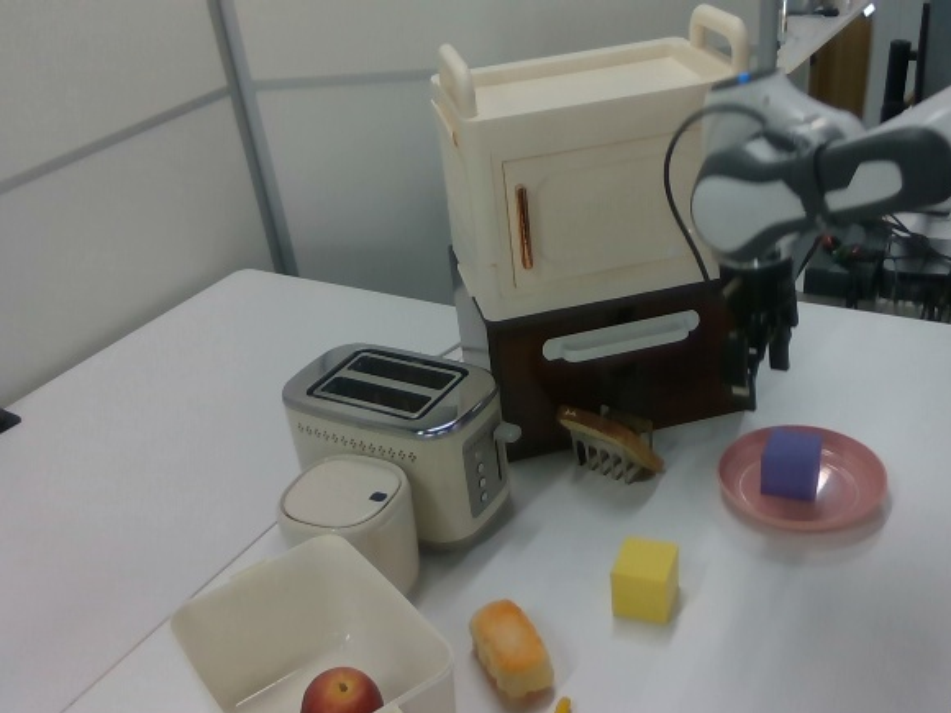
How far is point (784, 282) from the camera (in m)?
1.032
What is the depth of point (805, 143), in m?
0.871
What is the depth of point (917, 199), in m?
0.733
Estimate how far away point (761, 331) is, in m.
1.063
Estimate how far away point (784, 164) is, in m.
0.805
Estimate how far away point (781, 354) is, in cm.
114.5
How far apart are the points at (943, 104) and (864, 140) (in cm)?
5.9
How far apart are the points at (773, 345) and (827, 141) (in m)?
0.314
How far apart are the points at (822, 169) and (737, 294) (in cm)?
27.2
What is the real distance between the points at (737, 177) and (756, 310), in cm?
22.6
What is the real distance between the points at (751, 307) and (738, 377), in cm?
7.5
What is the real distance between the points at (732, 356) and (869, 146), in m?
0.335
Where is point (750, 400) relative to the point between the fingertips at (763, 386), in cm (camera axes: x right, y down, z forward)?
-2.5, 1.6, -4.3
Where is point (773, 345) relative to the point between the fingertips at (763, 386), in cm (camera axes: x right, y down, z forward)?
1.5, -4.7, 1.7
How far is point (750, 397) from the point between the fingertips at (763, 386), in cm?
5.3
